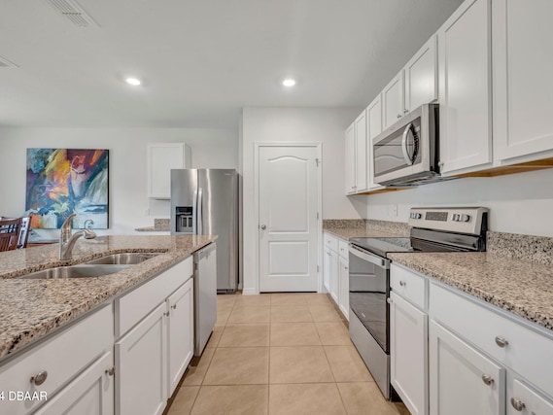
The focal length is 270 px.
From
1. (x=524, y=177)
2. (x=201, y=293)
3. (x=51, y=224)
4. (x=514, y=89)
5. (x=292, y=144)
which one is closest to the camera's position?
(x=514, y=89)

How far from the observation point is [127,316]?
1004mm

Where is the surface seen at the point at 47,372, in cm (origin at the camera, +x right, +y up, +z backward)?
(-54, -39, -63)

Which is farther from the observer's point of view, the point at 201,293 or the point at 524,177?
the point at 201,293

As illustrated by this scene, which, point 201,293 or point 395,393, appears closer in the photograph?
point 395,393

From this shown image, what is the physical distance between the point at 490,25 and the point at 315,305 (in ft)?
9.04

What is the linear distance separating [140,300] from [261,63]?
2256mm

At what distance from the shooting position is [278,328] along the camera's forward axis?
8.14ft

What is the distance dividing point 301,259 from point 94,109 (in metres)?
3.46

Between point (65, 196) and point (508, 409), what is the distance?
5.52 m

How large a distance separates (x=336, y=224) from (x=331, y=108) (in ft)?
5.13

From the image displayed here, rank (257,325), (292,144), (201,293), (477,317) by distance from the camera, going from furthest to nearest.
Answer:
(292,144) → (257,325) → (201,293) → (477,317)

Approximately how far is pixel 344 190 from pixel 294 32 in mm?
1991

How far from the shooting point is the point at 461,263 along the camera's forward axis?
120 cm

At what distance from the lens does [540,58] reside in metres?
0.94

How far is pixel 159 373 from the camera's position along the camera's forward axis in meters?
1.28

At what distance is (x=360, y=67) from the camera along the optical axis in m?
2.55

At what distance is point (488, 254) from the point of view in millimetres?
1440

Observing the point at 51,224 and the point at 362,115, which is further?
the point at 51,224

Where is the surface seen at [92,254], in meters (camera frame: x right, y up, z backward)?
(-1.06, -0.27, -1.55)

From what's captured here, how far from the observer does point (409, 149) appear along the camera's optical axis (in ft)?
5.55

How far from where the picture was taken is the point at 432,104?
155cm

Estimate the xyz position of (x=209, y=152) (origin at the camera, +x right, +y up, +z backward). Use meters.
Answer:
(-1.14, 0.95, -4.54)
